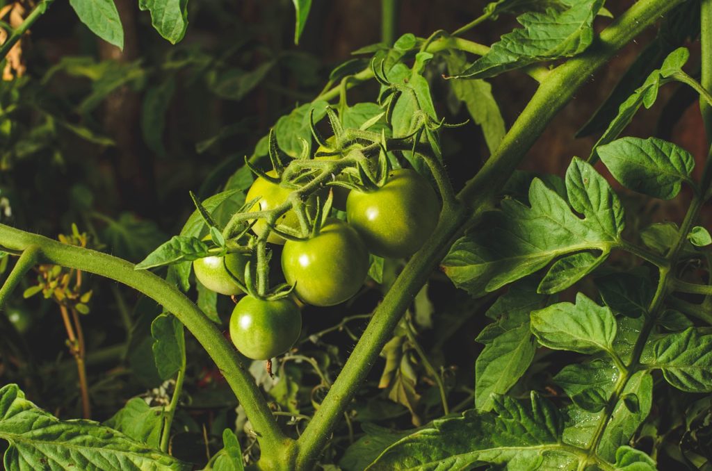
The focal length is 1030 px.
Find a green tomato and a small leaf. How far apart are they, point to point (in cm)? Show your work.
Green tomato: at (395, 214), depth ≈ 49.4 cm
Small leaf: at (649, 165), depth ≈ 51.8 cm
Gap across the image ≈ 13.1 cm
Depth gap = 51.8 - 49.4 = 2.4 cm
Total distance = sqrt(gap across the image^2 + depth gap^2) = sqrt(13.1^2 + 2.4^2) = 13.3 cm
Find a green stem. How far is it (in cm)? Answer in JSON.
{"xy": [172, 408], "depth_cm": 56.3}
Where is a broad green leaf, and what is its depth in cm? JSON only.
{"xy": [536, 232], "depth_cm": 52.5}
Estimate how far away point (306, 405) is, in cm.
70.2
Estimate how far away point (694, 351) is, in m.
0.489
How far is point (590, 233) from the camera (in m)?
0.513
